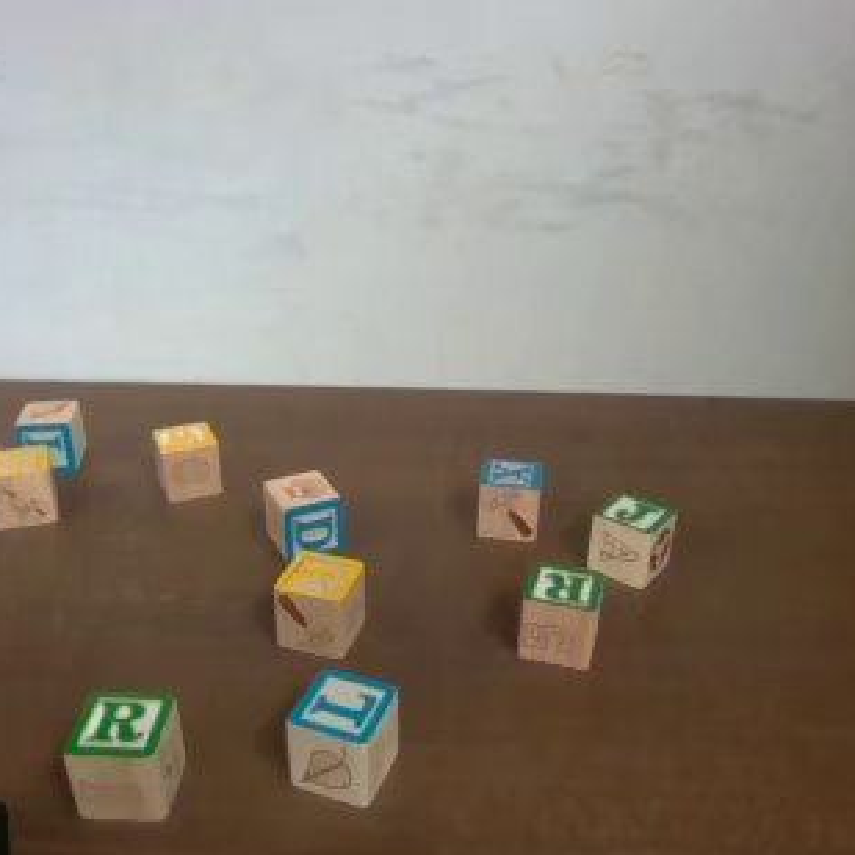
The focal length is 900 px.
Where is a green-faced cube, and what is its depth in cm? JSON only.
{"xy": [128, 748], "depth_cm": 29.3}
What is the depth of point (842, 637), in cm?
41.0
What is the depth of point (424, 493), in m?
0.517
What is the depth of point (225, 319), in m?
0.621
